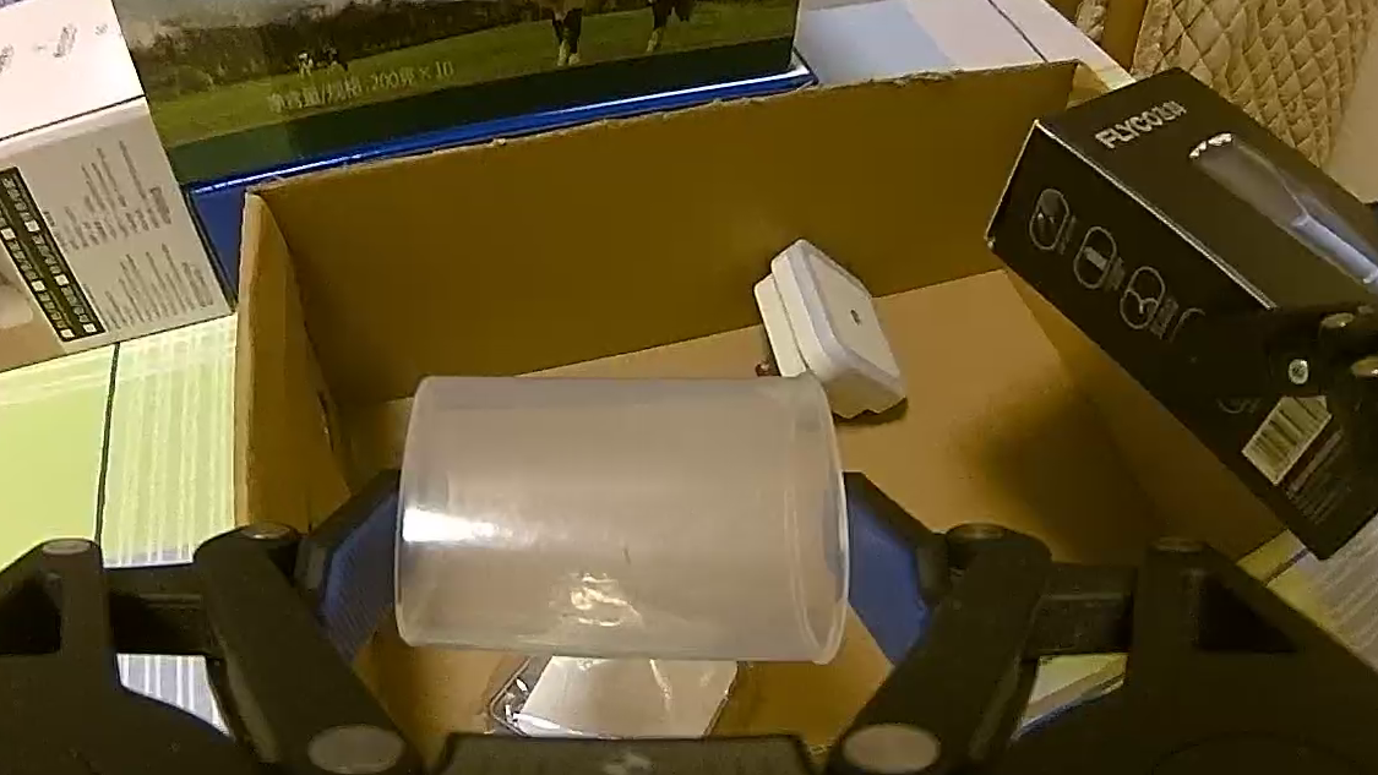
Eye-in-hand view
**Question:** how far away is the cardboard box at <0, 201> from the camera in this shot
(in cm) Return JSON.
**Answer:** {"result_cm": 31.7}

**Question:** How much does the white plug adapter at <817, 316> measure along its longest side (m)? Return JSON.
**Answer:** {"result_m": 0.073}

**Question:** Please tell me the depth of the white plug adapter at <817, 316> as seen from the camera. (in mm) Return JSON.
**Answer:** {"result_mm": 345}

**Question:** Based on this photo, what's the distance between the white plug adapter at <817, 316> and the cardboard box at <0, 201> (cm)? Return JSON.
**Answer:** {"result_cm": 33.9}

